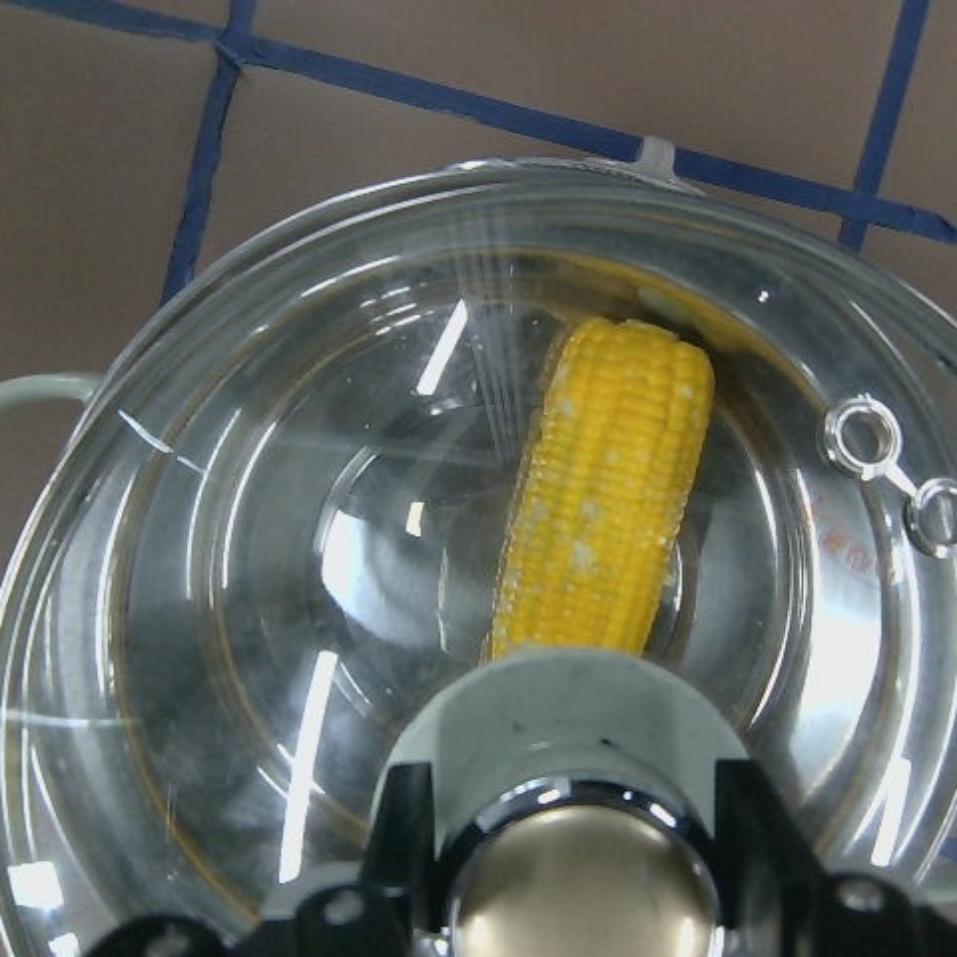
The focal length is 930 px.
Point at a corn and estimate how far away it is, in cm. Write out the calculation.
Pixel: (611, 481)
Opposite edges: (521, 477), (681, 521)
Span in the image = sqrt((681 - 521)**2 + (521 - 477)**2) = 166 px
Actual span ~ 4.8 cm
Depth = focal length * actual span / span in the image = 930 * 4.8 / 166 = 26.9 cm
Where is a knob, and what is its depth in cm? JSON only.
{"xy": [561, 908], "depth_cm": 13.2}
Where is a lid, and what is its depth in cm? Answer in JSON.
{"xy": [264, 601], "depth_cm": 26.9}
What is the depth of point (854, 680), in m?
0.26
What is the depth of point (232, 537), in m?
0.24
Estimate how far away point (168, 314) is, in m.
0.19
